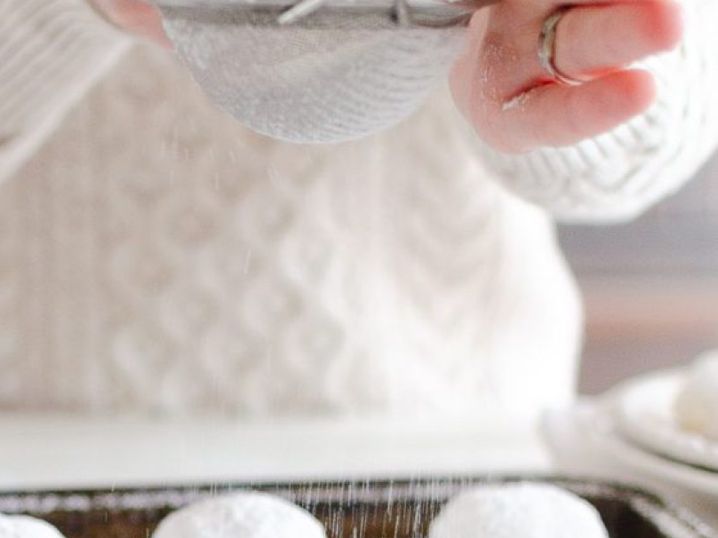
Operator: Which is at less depth: pixel (299, 537) or pixel (594, 15)?
Robot: Pixel (594, 15).
Operator: Tell me the distance from the viewpoint to the silver ring. A rough figure will do. Write numbers in words.
Robot: Twenty inches.
Operator: How far is the fine mesh sieve from where the picture was taken? A rough figure will do. Write numbers in words.
Robot: Nineteen inches.
Operator: The fine mesh sieve at (314, 50) and pixel (299, 537): distance? A rough figure will do. Write numbers in words.
Robot: Six inches.
Operator: dist pixel (594, 15) to pixel (569, 180)? A rough figure will do. Write numbers in words.
Robot: Eight inches.
Operator: Q: distance between pixel (19, 125) and the silver ring at (549, 47)? A rough figure will do. Write numbers in words.
Robot: Nine inches.
Operator: Report the depth value at pixel (19, 125). A rough figure will do. Write numbers in words.
Robot: Twenty-seven inches.
Operator: Work out how far pixel (569, 180) is from the camera's viewpoint. A rough figure will do. Write numbers in words.
Robot: Twenty-seven inches.
